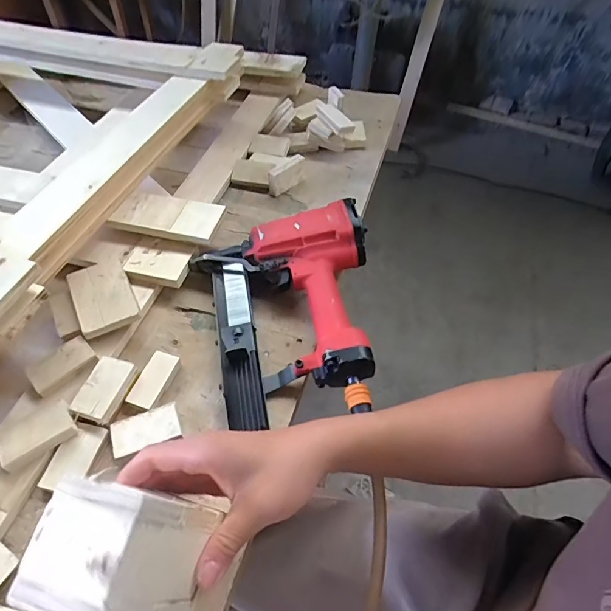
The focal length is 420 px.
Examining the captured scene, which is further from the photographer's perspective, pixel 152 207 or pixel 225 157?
pixel 225 157

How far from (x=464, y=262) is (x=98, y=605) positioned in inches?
56.67

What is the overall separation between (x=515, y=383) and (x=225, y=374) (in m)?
0.298

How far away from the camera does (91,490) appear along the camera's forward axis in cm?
25.7

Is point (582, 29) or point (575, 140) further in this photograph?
point (575, 140)

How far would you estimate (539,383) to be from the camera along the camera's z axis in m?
0.377

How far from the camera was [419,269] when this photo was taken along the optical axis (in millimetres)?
1490

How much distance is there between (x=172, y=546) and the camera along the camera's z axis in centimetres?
26.7

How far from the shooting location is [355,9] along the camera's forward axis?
2.312 metres

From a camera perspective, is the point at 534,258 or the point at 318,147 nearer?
the point at 318,147

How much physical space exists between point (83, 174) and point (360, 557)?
0.620 m

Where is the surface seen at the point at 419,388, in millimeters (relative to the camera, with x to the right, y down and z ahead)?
(321, 234, 1198)

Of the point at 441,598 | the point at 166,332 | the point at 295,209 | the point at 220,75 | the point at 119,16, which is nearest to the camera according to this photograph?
the point at 441,598

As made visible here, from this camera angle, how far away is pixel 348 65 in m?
2.411

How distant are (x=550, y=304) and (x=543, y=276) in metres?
0.104

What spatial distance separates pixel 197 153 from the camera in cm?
84.9

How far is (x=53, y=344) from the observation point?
0.536 meters

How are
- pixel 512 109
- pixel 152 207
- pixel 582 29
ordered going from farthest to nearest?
pixel 512 109 → pixel 582 29 → pixel 152 207

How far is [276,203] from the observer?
73.0 centimetres

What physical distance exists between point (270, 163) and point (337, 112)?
0.184 meters

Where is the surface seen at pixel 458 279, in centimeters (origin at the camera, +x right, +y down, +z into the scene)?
(52.4, -8.6, 146.7)

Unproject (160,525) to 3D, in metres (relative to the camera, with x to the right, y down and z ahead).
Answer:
(-0.090, 0.136, 0.256)

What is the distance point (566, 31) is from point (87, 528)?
5.934 ft
